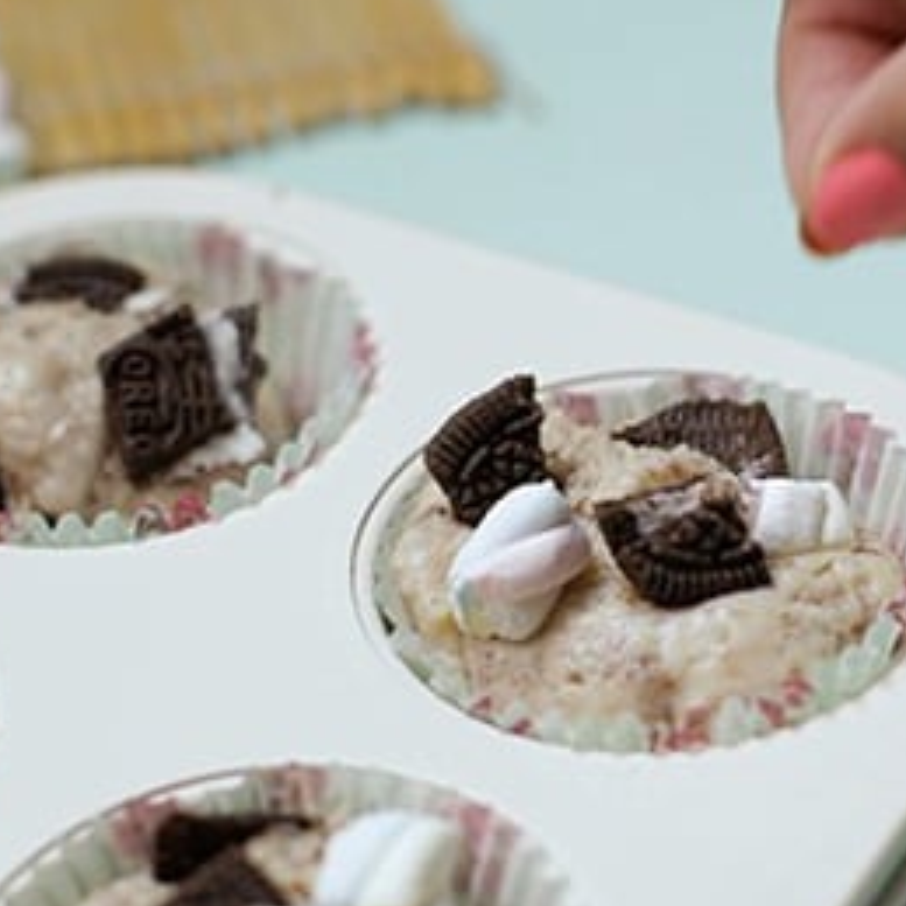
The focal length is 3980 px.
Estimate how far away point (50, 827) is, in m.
0.43
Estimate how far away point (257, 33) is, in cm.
60.4
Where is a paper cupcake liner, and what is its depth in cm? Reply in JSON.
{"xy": [813, 456], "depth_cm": 47.8}
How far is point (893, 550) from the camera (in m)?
0.47
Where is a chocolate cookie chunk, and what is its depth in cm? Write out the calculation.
Location: (166, 393)
Opposite edges: (127, 473), (232, 313)
Apparent size = sqrt((232 - 127)**2 + (473 - 313)**2) = 191 px
True size ~ 2.3 cm
Distance from the camera = focal length * true size / apparent size = 3980 * 2.3 / 191 = 47.9 cm
